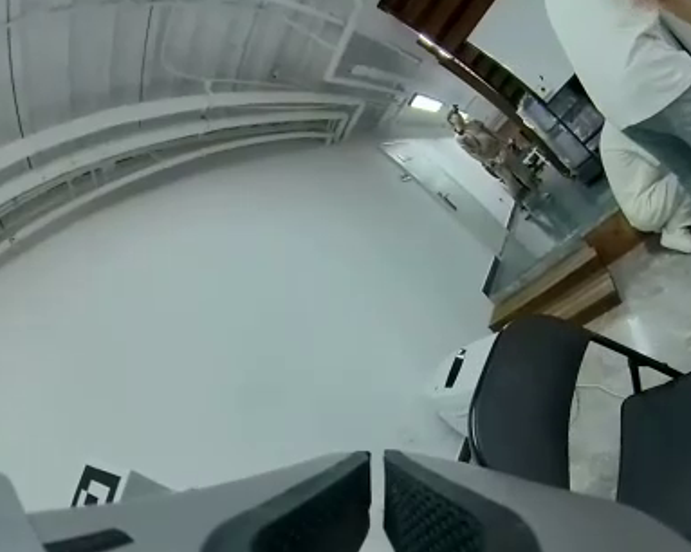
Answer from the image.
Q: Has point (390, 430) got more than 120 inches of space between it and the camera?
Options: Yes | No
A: No
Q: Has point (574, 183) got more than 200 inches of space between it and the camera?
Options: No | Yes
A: No
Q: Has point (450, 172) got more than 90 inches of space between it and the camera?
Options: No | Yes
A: Yes
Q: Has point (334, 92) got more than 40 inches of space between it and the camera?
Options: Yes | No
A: Yes
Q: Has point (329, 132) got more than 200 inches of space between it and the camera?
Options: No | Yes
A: No
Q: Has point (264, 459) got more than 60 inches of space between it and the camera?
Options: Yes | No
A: No
